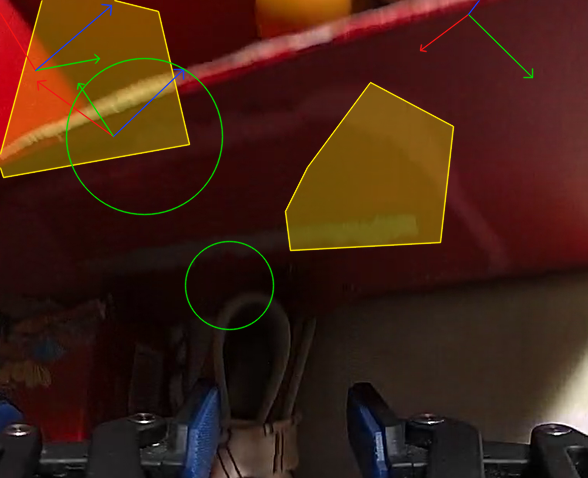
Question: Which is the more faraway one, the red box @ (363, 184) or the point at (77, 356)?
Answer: The point at (77, 356).

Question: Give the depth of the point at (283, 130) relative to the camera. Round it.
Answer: About 13 centimeters.

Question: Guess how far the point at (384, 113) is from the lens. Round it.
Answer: About 12 centimeters.

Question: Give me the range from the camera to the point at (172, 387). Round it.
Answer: About 23 centimeters.

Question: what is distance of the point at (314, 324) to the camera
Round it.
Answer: About 22 centimeters.

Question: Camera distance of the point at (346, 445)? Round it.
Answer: About 20 centimeters.

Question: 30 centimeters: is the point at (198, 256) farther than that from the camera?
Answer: No.

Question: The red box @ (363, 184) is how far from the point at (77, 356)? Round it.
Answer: About 13 centimeters.

